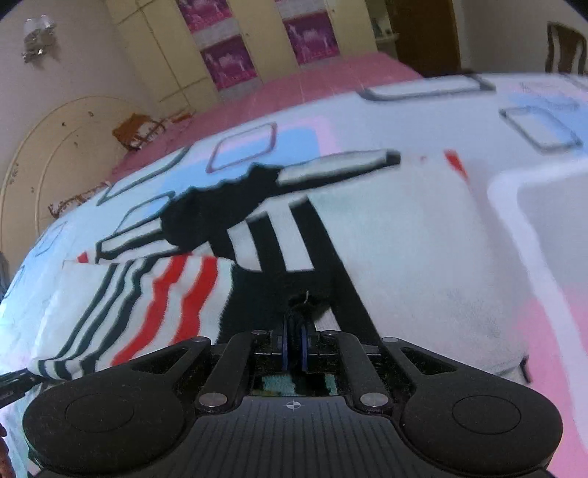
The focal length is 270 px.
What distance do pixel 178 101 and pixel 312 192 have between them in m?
2.516

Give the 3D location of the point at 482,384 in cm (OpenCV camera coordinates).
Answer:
(5.1, 3.4, 5.3)

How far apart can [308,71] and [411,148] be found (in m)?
1.656

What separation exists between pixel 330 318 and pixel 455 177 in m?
0.176

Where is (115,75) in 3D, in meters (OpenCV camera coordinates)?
(-1.363, -1.407, 1.490)

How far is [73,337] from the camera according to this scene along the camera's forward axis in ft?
0.749

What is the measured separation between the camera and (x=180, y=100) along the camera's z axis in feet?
6.915

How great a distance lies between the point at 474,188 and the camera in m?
0.201

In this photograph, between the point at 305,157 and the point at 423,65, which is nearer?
the point at 305,157

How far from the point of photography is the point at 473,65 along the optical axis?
2032mm

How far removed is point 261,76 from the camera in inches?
79.71

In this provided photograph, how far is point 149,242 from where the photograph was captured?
1.008 feet

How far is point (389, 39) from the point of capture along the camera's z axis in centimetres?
189.4

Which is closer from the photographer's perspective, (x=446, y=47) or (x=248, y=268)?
(x=248, y=268)

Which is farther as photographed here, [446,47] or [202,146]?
[446,47]

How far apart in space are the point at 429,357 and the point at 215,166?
14.90 inches

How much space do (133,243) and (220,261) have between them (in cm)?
16.7

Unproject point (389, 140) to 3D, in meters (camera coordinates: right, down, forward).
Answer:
(0.116, -0.132, 0.285)

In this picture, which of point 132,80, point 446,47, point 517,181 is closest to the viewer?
point 517,181

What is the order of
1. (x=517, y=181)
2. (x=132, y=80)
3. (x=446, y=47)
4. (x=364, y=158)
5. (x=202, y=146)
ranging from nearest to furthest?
(x=517, y=181)
(x=364, y=158)
(x=202, y=146)
(x=132, y=80)
(x=446, y=47)

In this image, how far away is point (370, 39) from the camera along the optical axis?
177.0cm

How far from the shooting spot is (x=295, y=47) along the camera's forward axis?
1.841 metres

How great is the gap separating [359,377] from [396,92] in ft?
1.518
